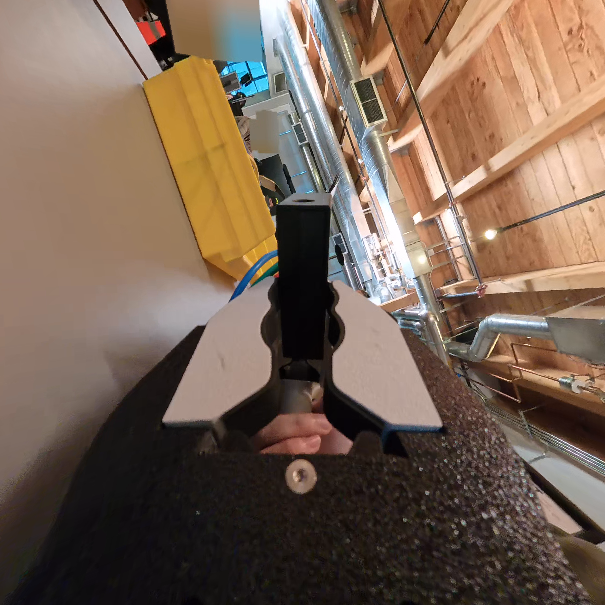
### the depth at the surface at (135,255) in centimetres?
about 17.7 centimeters

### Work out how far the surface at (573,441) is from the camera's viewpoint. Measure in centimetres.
about 270.2 centimeters

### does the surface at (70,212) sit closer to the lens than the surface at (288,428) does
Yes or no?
yes

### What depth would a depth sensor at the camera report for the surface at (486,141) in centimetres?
about 285.8 centimeters

